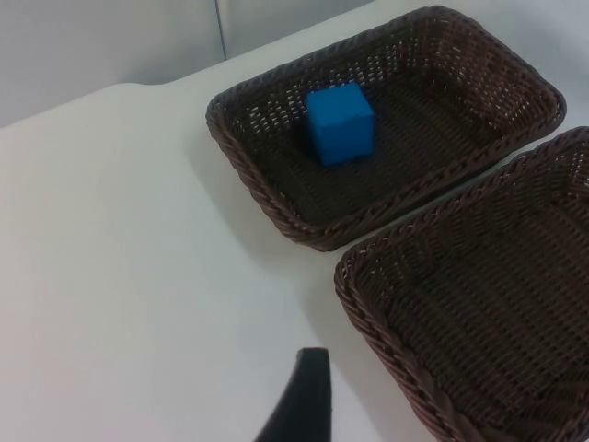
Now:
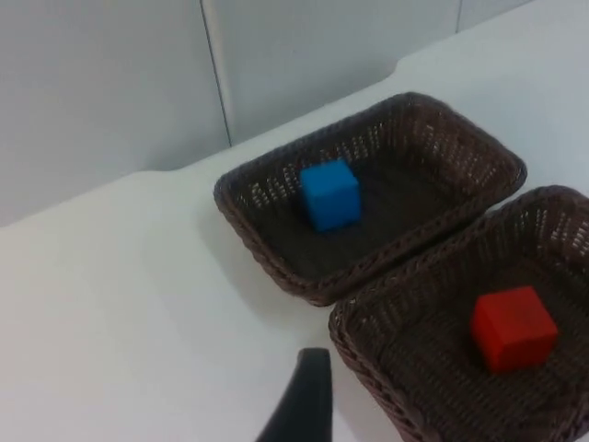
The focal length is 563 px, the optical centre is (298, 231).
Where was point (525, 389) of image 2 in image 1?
[546, 355]
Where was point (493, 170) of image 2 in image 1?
[527, 104]
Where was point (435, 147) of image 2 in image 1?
[461, 73]
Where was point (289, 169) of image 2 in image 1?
[293, 92]
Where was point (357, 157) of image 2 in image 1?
[371, 80]
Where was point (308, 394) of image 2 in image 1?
on the gripper
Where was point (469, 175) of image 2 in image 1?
[498, 107]
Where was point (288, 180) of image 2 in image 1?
[292, 103]
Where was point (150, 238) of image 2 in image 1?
[133, 163]
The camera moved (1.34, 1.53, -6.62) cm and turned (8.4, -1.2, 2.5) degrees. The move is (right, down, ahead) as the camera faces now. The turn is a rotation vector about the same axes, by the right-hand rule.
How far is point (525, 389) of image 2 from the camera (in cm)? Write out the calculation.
In image 1: (546, 355)
Lens distortion: small
With the camera's turn undone = (546, 355) rotated by (-8.4, 1.2, -2.5) degrees = (579, 435)
Disparity in x = 579 − 525 = 54 px
Pixels from centre = 579 − 298 = 281 px
Depth = (focal length × move right − pixels from centre × move ahead) ÷ disparity = (563 × 1.34 − 281 × (-6.62)) ÷ 54 = (754.42 − (-1860.22)) ÷ 54 = 2614.64 ÷ 54 = 48.4 cm
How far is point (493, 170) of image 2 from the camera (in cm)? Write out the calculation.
In image 1: (527, 104)
Lens distortion: small
With the camera's turn undone = (527, 104) rotated by (-8.4, 1.2, -2.5) degrees = (531, 178)
Disparity in x = 531 − 493 = 38 px
Pixels from centre = 531 − 298 = 233 px
Depth = (focal length × move right − pixels from centre × move ahead) ÷ disparity = (563 × 1.34 − 233 × (-6.62)) ÷ 38 = (754.42 − (-1542.46)) ÷ 38 = 2296.88 ÷ 38 = 60.4 cm
